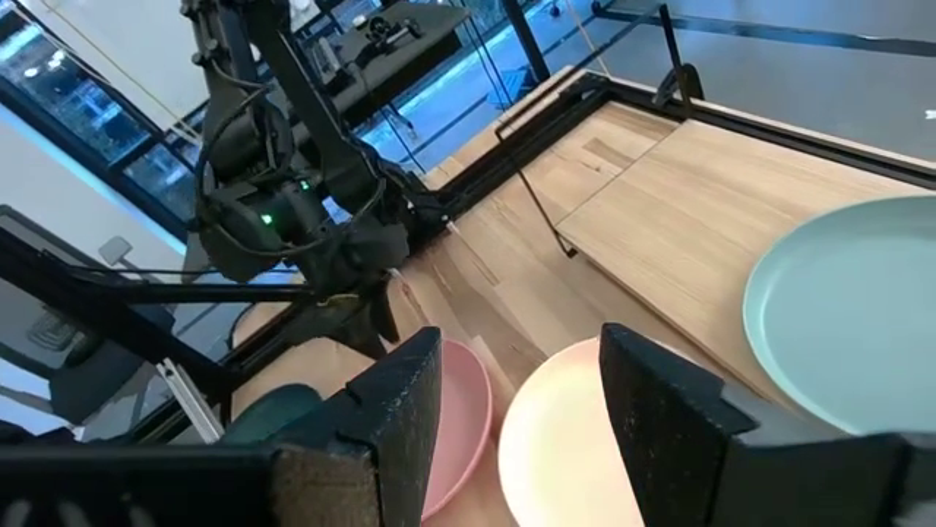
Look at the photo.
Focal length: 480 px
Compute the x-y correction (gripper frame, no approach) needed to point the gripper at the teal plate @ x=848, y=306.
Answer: Right 22.7 cm, then down 7.5 cm.
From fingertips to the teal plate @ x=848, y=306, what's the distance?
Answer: ~29.8 cm.
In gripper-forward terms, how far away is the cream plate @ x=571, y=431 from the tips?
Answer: ~23.5 cm.
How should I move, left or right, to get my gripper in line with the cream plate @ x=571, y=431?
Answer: Right.
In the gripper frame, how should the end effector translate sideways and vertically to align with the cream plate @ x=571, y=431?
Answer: Right 6.8 cm, then down 21.9 cm.
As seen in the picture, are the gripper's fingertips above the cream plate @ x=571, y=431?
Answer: Yes.
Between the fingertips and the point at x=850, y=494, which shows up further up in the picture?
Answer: The fingertips.
